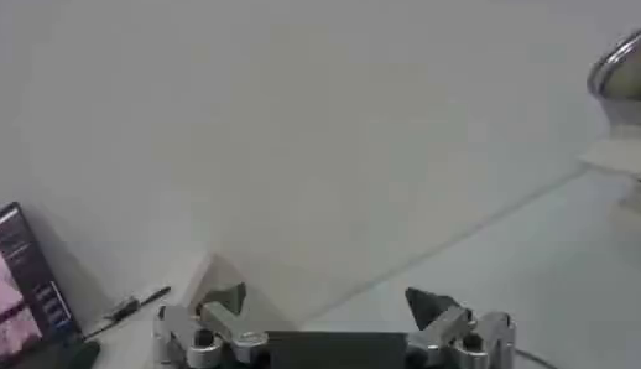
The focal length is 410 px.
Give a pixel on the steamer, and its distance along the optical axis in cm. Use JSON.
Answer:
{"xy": [637, 69], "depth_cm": 40.1}

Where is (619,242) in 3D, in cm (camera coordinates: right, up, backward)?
(36.2, -7.0, -50.2)

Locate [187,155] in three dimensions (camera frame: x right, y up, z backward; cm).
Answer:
(-21.6, 4.7, -65.4)

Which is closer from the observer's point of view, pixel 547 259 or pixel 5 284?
pixel 547 259

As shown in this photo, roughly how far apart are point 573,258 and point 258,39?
0.520 meters

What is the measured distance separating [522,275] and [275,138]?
403 millimetres

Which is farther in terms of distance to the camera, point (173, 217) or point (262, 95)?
point (173, 217)

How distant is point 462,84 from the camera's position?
2.060 ft

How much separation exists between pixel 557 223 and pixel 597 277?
133 millimetres

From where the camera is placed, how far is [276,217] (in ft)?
2.246

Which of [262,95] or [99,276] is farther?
[99,276]

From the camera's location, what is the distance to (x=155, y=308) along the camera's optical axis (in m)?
0.569

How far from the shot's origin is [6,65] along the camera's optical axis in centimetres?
61.1

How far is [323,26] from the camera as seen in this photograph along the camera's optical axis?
0.601 m

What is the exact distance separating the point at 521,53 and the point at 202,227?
0.571 metres

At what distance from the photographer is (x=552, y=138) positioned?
2.139 ft

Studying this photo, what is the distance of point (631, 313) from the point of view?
16.28 inches

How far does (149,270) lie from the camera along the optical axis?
0.711 meters
